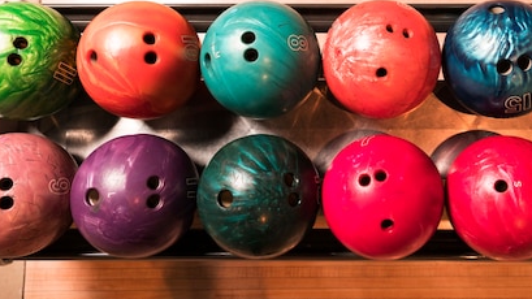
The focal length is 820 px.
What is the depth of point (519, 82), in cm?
142.1
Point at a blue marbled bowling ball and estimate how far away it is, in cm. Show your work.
Pixel: (259, 196)
Opposite edges: (228, 251), (290, 142)
Apparent size = sqrt((290 - 228)^2 + (251 - 142)^2) = 125 px
Physical size: about 21.3 cm
Depth = focal length * physical size / apparent size = 820 * 21.3 / 125 = 139.7 cm
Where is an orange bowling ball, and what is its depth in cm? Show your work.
Pixel: (139, 60)
Opposite edges: (77, 53), (198, 65)
Apparent size = sqrt((198 - 77)^2 + (65 - 53)^2) = 122 px
Physical size: about 21.1 cm
Depth = focal length * physical size / apparent size = 820 * 21.1 / 122 = 141.8 cm
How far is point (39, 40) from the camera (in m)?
1.448
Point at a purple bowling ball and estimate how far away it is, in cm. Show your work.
Pixel: (134, 195)
Opposite edges: (81, 233), (189, 157)
Apparent size = sqrt((189 - 81)^2 + (233 - 157)^2) = 132 px
Physical size: about 22.5 cm
Depth = focal length * physical size / apparent size = 820 * 22.5 / 132 = 139.8 cm
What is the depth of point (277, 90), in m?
1.427
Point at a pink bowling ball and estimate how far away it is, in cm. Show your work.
Pixel: (383, 196)
Opposite edges: (363, 138), (402, 256)
Apparent size = sqrt((402 - 363)^2 + (256 - 138)^2) = 124 px
Physical size: about 20.7 cm
Depth = focal length * physical size / apparent size = 820 * 20.7 / 124 = 136.9 cm
